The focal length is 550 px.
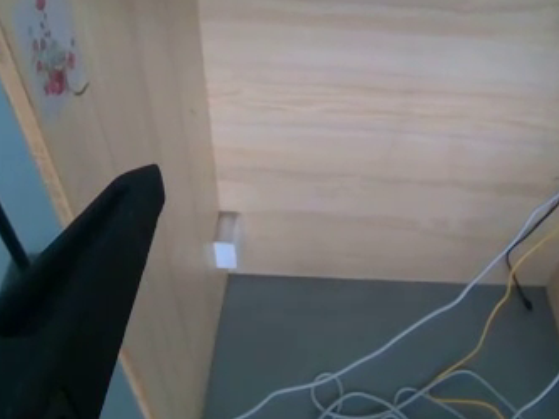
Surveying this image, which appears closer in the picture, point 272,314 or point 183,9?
point 183,9

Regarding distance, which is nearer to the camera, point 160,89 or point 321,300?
point 160,89

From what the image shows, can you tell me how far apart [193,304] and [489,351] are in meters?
0.655

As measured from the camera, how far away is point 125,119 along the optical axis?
512 millimetres

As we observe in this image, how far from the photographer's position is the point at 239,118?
3.180ft

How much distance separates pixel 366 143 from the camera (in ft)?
3.278

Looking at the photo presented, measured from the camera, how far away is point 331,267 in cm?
127.2

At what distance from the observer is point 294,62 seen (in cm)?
88.4

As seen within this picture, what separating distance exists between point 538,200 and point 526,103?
248mm

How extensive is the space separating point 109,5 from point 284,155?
0.591 m

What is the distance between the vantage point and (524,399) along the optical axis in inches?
43.69

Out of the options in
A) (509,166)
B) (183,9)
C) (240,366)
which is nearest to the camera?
(183,9)

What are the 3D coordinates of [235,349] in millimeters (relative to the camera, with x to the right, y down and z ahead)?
(-86, 292, 1185)

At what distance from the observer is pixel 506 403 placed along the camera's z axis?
1.104m

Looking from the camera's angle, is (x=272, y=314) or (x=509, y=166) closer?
(x=509, y=166)

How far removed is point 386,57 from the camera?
87.2cm

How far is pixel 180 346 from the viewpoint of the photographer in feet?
2.773

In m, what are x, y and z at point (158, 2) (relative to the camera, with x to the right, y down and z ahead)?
(-0.125, -0.219, 0.606)

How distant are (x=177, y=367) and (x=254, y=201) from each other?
386mm

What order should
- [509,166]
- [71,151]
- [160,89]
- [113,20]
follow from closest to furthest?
[71,151]
[113,20]
[160,89]
[509,166]

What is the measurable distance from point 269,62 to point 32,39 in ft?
1.935

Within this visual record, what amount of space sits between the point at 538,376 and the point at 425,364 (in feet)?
0.787

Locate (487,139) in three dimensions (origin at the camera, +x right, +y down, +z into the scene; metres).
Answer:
(0.376, -0.125, 0.977)
